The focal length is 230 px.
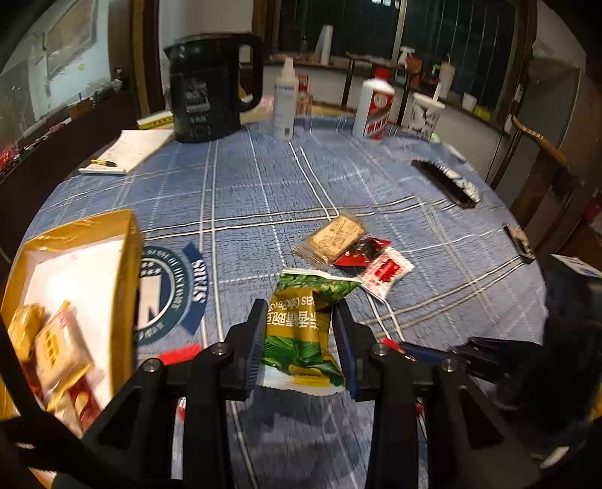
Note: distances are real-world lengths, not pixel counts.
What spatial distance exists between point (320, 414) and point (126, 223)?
0.274 metres

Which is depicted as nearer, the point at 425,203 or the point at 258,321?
the point at 258,321

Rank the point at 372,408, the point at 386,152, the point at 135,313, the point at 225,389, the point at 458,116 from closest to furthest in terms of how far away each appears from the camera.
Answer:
the point at 225,389 → the point at 372,408 → the point at 135,313 → the point at 386,152 → the point at 458,116

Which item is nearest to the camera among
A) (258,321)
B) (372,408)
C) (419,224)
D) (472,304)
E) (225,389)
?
(225,389)

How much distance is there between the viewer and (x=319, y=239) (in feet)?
0.813

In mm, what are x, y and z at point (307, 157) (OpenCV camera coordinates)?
(15, -159, 387)

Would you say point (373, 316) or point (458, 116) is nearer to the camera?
point (373, 316)

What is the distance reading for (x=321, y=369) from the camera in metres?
0.092

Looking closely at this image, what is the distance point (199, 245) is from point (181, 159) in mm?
232

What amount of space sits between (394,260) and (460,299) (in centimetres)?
10.0

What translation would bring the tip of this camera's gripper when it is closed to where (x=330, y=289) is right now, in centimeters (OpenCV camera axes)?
(1.6, -1.5, -2.1)

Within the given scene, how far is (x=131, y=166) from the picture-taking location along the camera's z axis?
340 millimetres

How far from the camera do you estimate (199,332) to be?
0.575ft

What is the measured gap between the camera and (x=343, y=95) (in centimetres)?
119.0

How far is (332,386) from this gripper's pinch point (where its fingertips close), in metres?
0.053

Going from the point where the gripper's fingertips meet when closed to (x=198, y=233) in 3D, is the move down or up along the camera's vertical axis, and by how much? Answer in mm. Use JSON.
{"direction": "up", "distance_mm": 52}

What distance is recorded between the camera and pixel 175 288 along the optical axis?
7.87 inches

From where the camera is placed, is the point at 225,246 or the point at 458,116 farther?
the point at 458,116

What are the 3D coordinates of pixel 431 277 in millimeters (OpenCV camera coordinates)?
(157, 34, 239)

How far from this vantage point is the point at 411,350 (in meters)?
0.146

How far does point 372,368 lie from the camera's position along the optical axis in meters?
0.071

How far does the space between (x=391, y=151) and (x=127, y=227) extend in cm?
50.8

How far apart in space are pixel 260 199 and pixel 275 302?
0.207 metres

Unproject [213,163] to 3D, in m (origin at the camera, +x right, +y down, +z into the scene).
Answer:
(-0.144, -0.144, 0.357)

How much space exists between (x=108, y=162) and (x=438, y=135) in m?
1.724

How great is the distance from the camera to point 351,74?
1084 millimetres

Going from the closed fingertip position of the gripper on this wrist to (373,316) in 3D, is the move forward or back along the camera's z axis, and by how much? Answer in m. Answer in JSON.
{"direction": "forward", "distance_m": 0.072}
